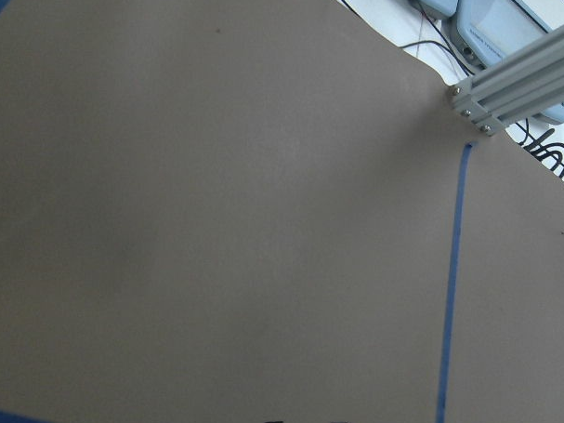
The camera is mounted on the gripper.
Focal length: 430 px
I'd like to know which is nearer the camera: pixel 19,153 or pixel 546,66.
pixel 19,153
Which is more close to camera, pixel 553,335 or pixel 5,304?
pixel 5,304
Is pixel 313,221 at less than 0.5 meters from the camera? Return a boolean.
true
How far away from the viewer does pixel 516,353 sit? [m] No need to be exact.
0.41 meters
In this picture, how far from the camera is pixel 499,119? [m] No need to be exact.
0.45 meters
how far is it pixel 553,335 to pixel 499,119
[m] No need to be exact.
0.23 meters
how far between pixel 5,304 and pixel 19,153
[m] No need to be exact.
0.08 meters
